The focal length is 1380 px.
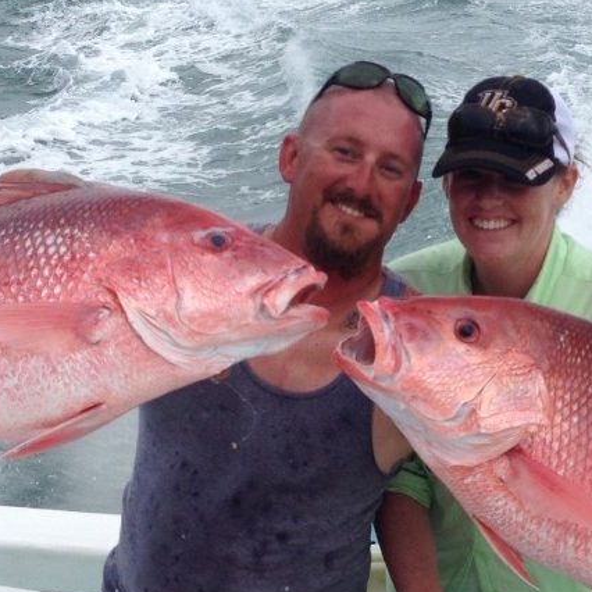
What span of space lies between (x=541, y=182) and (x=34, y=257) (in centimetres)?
102

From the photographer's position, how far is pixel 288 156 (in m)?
2.66

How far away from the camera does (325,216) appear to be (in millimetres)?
2484

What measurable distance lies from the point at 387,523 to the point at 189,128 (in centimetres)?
1040

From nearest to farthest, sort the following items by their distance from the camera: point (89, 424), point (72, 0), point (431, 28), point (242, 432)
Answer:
point (89, 424) → point (242, 432) → point (431, 28) → point (72, 0)

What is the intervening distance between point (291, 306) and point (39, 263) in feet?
1.08

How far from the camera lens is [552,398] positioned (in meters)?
1.94

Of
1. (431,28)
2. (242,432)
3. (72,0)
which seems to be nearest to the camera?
(242,432)

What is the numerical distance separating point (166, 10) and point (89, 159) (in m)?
7.49

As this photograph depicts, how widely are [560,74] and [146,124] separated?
391 centimetres

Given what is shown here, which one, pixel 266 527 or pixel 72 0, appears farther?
pixel 72 0

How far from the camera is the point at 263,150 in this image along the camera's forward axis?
1170cm

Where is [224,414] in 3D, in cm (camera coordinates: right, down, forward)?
(-13, 21, 247)

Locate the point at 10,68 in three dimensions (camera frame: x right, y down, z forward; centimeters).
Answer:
(-313, -248, 1579)

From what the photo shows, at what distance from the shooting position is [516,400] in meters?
1.93

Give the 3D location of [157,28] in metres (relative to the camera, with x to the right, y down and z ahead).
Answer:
(-1.70, -3.30, 17.67)

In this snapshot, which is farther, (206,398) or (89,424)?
(206,398)

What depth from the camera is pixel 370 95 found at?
254 centimetres

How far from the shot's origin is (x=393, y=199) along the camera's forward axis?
2.50 meters

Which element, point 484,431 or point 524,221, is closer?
point 484,431

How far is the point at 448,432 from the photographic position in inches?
73.8

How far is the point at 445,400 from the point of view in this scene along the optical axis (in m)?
1.88

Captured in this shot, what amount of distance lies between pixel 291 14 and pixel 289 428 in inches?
589
